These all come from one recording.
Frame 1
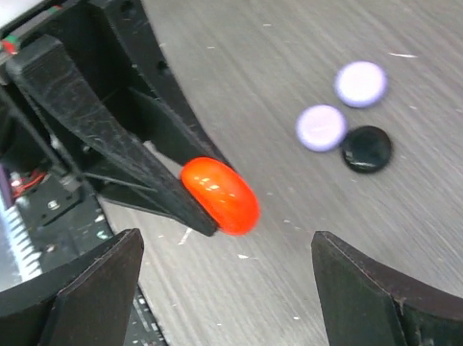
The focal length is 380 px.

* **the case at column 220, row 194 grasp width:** 0.025 m
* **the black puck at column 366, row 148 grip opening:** 0.048 m
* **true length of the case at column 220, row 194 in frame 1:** 0.047 m
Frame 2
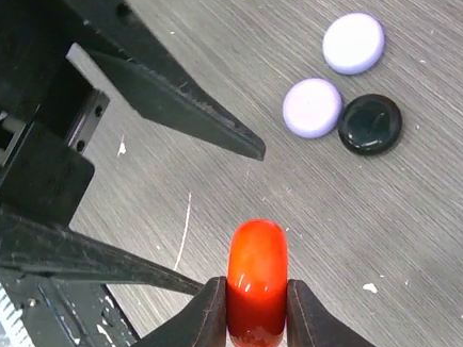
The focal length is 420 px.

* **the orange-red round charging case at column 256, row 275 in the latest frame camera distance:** 0.133 m
